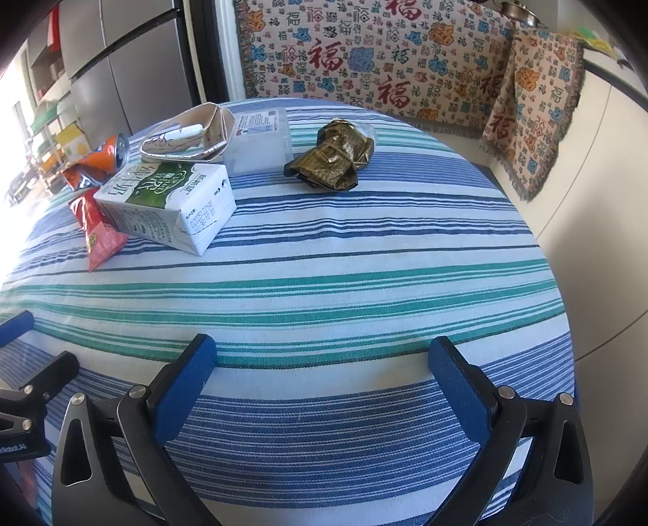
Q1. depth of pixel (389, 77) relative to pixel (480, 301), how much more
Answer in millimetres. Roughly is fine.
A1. 527 millimeters.

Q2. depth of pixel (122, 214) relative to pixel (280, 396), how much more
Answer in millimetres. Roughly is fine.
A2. 36 millimeters.

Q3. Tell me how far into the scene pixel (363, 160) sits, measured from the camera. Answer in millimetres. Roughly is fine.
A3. 184 millimeters.

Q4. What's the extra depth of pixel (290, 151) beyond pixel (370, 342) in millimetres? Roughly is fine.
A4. 80 millimeters.

